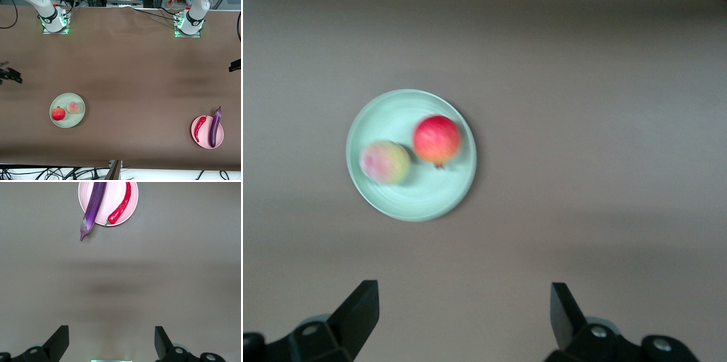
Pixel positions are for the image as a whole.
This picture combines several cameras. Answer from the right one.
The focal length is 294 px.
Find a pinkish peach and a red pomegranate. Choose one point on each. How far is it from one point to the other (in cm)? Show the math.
Pinkish peach: at (384, 163), depth: about 48.1 cm
Red pomegranate: at (436, 140), depth: about 45.5 cm
Difference across the image: about 9.6 cm
Depth difference = 48.1 - 45.5 = 2.6 cm
Total distance = sqrt(difference across the image^2 + depth difference^2) = sqrt(9.6^2 + 2.6^2) = 9.9 cm
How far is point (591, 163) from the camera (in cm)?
51.1
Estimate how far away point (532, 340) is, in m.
0.549
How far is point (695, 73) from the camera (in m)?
0.483
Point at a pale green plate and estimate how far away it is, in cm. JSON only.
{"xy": [421, 192], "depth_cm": 53.4}
